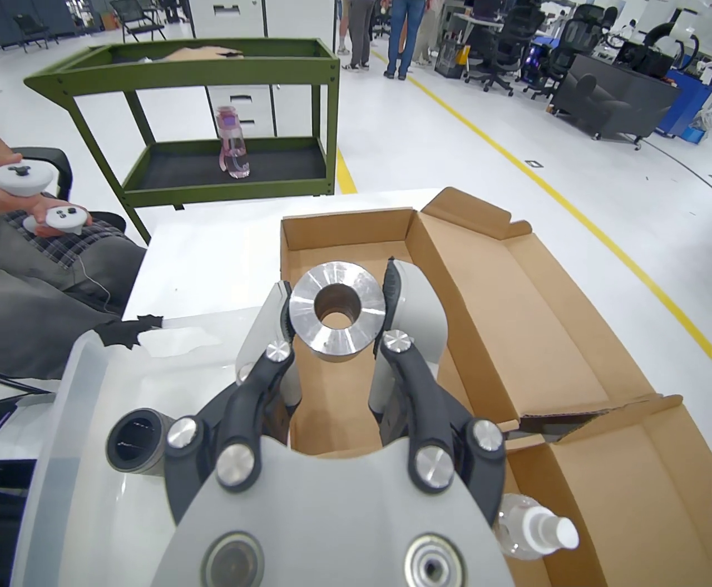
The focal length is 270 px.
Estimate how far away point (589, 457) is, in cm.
22.4
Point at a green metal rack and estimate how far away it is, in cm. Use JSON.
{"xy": [179, 172], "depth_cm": 93.9}
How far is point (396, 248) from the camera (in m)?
0.456
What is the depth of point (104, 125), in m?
2.074
